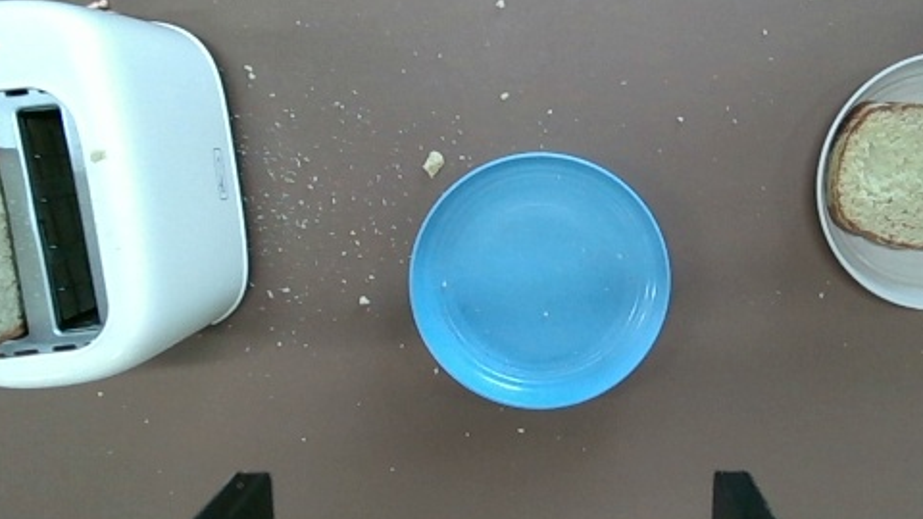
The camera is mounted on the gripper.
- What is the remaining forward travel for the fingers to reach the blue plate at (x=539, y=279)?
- 420 millimetres in the pointing direction.
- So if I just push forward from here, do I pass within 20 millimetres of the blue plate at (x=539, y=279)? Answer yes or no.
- No
